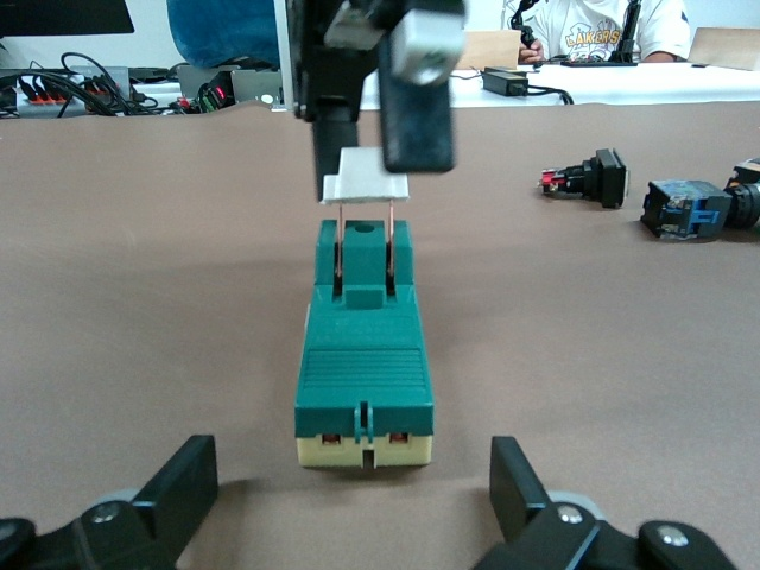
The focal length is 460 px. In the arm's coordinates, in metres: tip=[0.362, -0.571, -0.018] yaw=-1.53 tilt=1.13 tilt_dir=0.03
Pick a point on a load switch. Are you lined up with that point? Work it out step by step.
Load switch: pixel (362, 356)
Spot straight below the gripper: (354, 464)
Gap right in the picture: about 0.004 m
Gap up in the picture: about 0.015 m
Picture right, in the arm's axes = (cos(yaw), sin(yaw)) = (cos(-1.53), sin(-1.53)) = (0.041, -0.999)
Picture up, in the arm's axes = (-sin(yaw), cos(yaw)) = (0.999, 0.041)
Move = gap right * picture right + gap up * picture up = 0.004 * (0.041, -0.999) + 0.015 * (0.999, 0.041) = (0.015, -0.003) m
Target = tip + move = (0.362, -0.571) + (0.015, -0.003) = (0.377, -0.574) m
Length of the move = sqrt(0.015^2 + (-0.003)^2) = 0.015 m
Lined up (within 0.02 m)? 0.015 < 0.02, so yes
